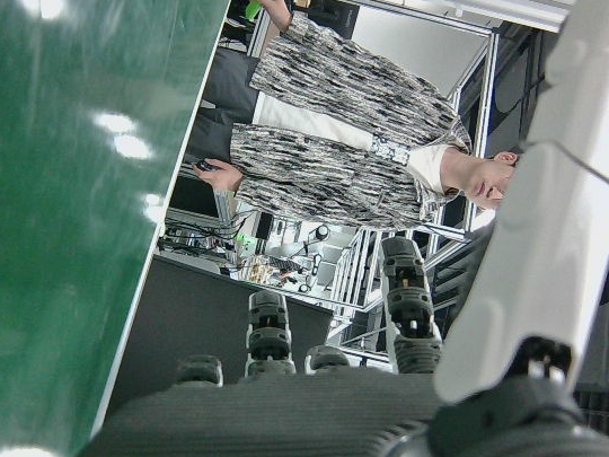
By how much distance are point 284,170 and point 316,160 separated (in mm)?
111

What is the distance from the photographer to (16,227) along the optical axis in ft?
0.501

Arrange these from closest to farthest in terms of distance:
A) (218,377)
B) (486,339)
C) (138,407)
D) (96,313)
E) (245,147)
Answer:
(486,339) → (138,407) → (218,377) → (96,313) → (245,147)

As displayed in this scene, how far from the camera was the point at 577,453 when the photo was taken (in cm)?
7.2

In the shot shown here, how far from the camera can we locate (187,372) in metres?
0.186

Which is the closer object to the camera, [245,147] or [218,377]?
[218,377]

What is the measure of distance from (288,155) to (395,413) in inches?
65.35

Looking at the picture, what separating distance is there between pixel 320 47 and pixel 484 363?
5.527 ft

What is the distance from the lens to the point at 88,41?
0.551ft

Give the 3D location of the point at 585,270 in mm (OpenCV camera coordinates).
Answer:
(45, 7, 84)

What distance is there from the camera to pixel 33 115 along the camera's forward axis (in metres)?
0.147

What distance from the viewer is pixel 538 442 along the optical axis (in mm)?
74

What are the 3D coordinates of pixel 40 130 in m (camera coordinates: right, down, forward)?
(-0.077, -0.029, 0.152)

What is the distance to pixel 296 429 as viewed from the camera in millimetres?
96

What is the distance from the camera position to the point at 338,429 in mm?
96

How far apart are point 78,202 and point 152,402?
0.108 meters

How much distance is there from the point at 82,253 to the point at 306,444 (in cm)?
14.8

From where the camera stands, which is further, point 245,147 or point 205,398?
point 245,147

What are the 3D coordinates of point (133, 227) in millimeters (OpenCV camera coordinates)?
(-87, -1, 264)

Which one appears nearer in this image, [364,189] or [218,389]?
[218,389]

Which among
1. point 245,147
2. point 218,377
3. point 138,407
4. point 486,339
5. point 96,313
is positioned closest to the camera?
point 486,339

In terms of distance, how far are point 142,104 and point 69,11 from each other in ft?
0.276

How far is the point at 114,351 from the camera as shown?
0.284 meters
